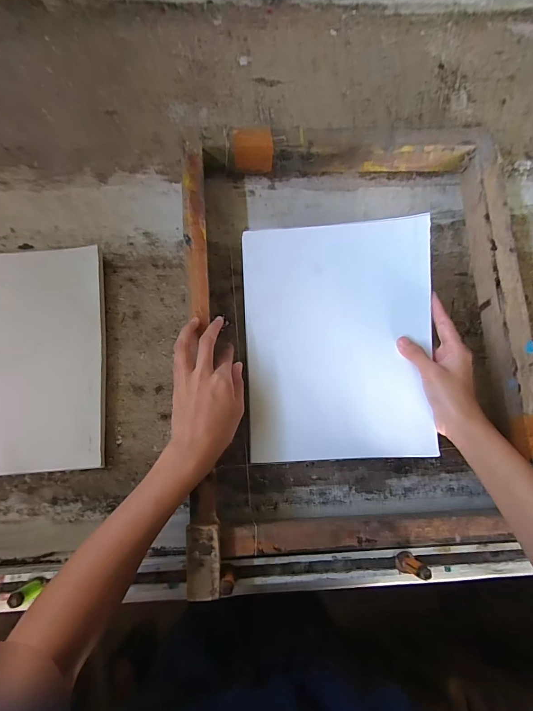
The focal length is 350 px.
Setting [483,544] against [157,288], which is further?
[157,288]

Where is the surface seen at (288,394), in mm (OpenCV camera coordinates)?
(24, 51, 406)

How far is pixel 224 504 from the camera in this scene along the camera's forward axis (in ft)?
1.238

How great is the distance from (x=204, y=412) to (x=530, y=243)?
51.6cm

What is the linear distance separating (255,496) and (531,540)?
26.6 cm

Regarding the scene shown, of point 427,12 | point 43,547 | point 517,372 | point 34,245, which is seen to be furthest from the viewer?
point 427,12

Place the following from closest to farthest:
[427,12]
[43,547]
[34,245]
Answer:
[43,547] < [34,245] < [427,12]

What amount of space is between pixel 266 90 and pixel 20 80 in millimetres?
349

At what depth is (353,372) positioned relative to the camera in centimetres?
41.4

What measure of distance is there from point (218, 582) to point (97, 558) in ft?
0.380

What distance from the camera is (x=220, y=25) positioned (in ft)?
1.951

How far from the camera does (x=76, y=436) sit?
0.375 m

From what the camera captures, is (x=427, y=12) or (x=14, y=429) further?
(x=427, y=12)

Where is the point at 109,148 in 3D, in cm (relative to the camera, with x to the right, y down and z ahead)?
(-22.0, -27.5, 51.3)

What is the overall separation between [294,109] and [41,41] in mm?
380

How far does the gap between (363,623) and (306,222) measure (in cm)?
99.5

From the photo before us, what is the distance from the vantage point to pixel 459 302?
1.619 feet

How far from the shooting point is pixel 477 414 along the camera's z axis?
348 millimetres

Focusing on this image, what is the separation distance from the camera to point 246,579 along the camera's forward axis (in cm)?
33.3

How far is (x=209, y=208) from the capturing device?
19.87 inches

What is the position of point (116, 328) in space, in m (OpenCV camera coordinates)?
(-0.191, -0.028, 0.436)

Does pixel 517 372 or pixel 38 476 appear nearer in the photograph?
pixel 38 476

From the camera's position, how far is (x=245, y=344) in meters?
0.423
